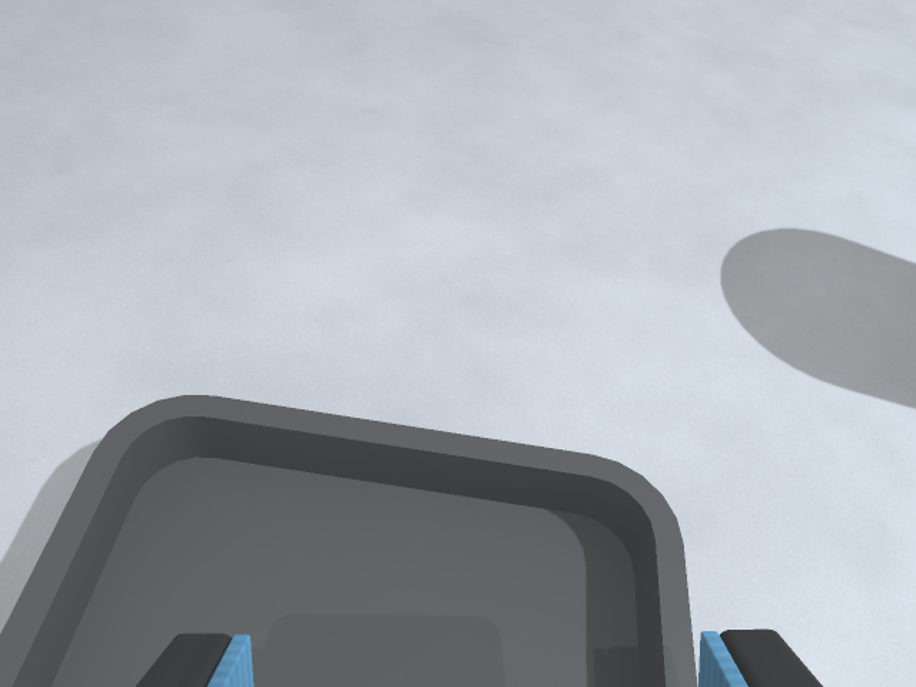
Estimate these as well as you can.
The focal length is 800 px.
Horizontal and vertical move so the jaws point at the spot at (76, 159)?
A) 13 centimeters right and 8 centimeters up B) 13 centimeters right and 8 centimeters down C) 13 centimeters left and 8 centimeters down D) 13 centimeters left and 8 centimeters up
D)
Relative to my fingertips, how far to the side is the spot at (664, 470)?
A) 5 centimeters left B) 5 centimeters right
B)
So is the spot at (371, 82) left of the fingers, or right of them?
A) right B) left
B)
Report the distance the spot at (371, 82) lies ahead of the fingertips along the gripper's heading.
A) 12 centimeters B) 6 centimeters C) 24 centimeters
C)
